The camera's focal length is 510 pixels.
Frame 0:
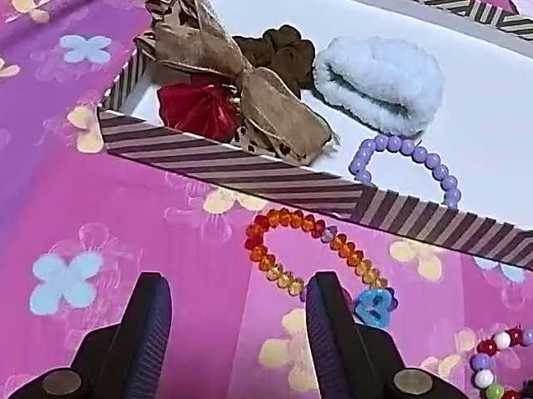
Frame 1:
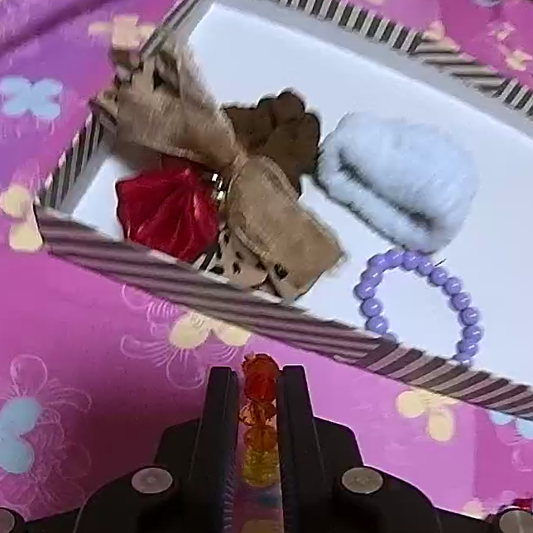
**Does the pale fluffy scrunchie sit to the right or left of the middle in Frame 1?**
Right

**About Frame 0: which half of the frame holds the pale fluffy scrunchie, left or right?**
Right

